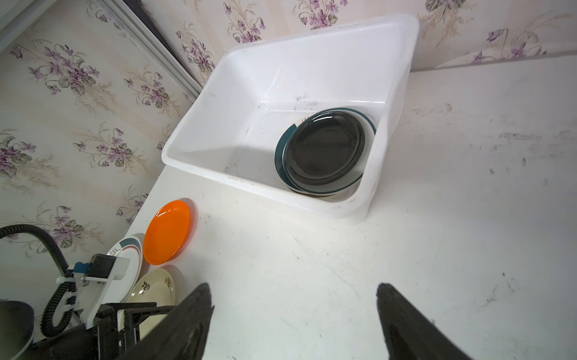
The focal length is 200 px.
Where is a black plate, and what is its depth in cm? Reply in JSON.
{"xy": [325, 145], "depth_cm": 39.0}
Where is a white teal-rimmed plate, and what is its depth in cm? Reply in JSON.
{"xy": [127, 249], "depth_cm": 55.4}
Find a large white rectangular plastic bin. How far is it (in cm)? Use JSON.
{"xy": [287, 78], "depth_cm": 50.9}
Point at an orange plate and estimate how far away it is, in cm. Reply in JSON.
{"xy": [165, 238], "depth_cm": 50.7}
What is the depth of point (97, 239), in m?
0.595
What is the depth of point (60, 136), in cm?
51.3
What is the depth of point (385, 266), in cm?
30.4
